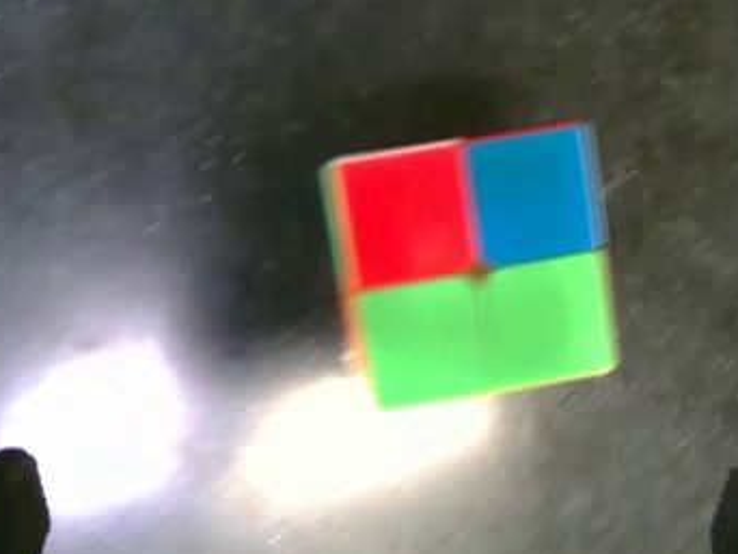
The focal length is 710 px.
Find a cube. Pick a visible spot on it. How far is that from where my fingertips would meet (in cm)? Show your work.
Where the fingertips would meet: at (382, 471), depth: about 9.9 cm
Cube: at (462, 216), depth: about 13.9 cm
Forward = object depth - fingertip depth = 13.9 - 9.9 = 4.0 cm
Right of the fingertips: about 1.6 cm
Down from the fingertips: about -3.8 cm
Total distance = sqrt(forward^2 + right^2 + down^2) = sqrt(4.0^2 + 1.6^2 + (-3.8)^2) = 5.7 cm
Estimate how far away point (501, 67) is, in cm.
18.7
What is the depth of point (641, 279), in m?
0.20
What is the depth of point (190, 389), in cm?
18.5
